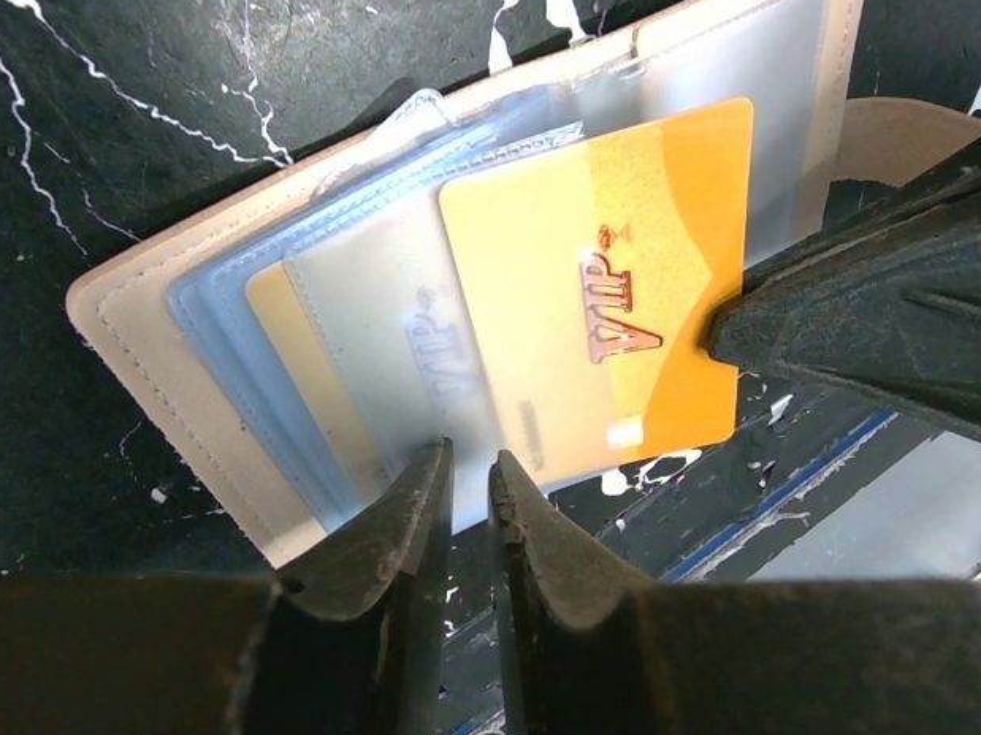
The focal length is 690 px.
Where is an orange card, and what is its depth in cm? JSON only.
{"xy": [579, 303], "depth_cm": 13.5}
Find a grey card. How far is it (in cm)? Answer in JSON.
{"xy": [406, 347], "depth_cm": 12.8}
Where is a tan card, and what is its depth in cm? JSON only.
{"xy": [289, 357], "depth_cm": 11.8}
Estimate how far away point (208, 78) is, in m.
0.09
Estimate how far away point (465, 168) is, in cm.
11.5
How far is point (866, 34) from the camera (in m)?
0.16
